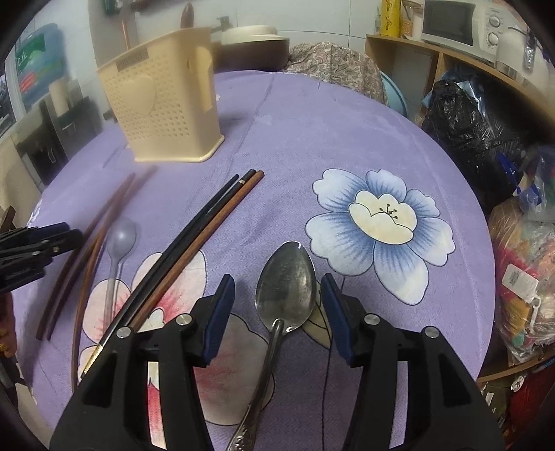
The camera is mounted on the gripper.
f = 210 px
- viewer distance to pixel (356, 214): 17 centimeters
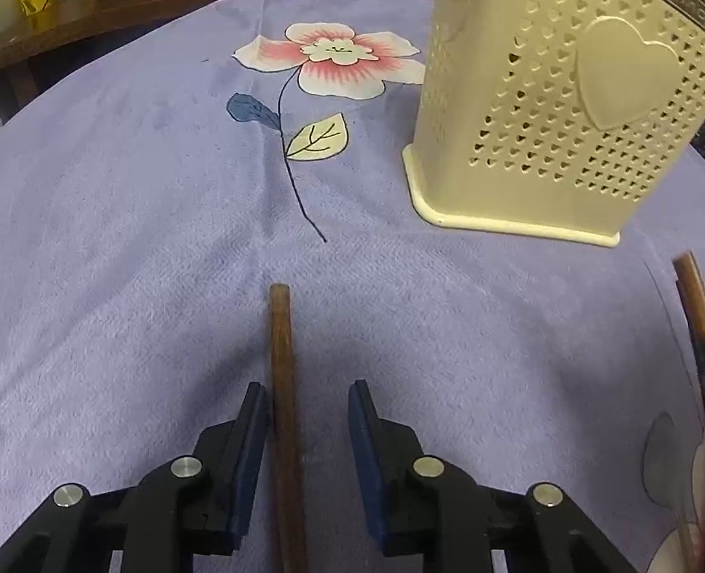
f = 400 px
- viewer distance to pixel (227, 382): 13 centimeters
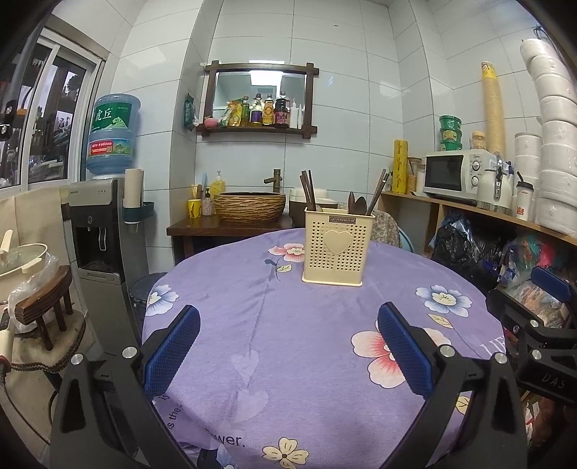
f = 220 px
- viewer distance to pixel (381, 234): 105 centimeters
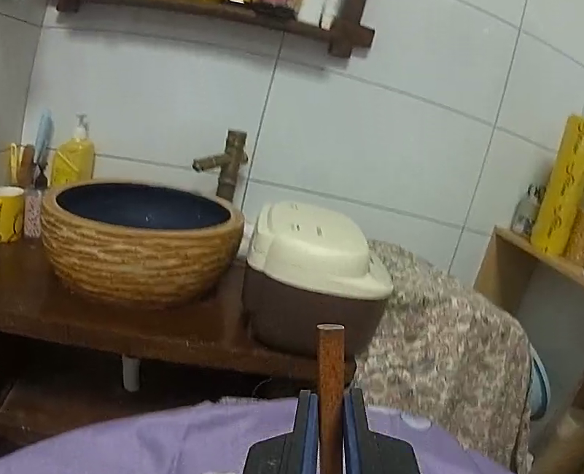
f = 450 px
- viewer distance to pixel (404, 197): 112 centimeters
